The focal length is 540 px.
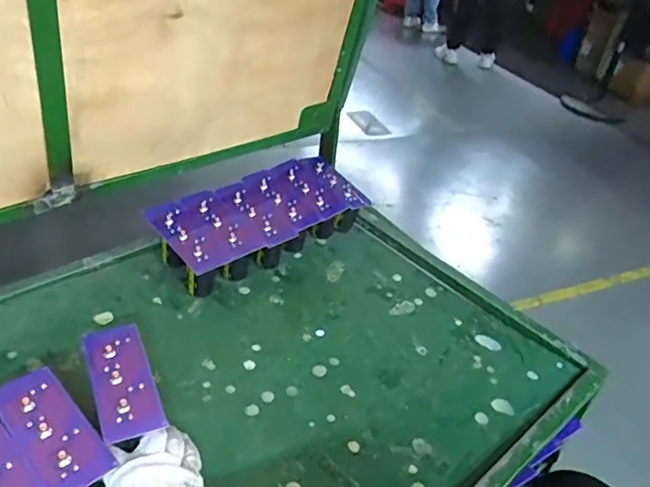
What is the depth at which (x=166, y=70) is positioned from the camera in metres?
0.63

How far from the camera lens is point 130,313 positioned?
26.18 inches

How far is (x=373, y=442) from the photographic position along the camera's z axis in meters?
0.57

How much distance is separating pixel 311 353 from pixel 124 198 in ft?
4.32

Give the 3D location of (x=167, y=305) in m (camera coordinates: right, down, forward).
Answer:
(-0.200, 0.079, 0.689)

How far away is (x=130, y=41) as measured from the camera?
571 millimetres

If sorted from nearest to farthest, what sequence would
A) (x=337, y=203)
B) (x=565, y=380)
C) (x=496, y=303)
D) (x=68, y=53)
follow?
1. (x=68, y=53)
2. (x=565, y=380)
3. (x=496, y=303)
4. (x=337, y=203)

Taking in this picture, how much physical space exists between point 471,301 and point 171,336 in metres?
0.41

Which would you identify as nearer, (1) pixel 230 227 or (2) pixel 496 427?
(2) pixel 496 427

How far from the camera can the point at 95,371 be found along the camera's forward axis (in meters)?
0.52

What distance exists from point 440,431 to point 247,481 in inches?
8.31

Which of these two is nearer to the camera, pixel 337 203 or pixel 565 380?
pixel 565 380

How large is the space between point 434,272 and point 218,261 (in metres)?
0.31

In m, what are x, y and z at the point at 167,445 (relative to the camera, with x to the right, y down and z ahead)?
(-0.144, 0.184, 0.496)

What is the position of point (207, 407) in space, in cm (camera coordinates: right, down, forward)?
(-12.5, 17.4, 57.9)

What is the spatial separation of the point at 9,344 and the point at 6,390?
0.12 meters

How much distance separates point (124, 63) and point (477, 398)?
0.54 meters

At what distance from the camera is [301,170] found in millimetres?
883

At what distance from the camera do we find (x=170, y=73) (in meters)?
0.64

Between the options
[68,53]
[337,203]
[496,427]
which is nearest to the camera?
[68,53]

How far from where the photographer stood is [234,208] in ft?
2.56

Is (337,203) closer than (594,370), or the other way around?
(594,370)

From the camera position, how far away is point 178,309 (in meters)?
0.69
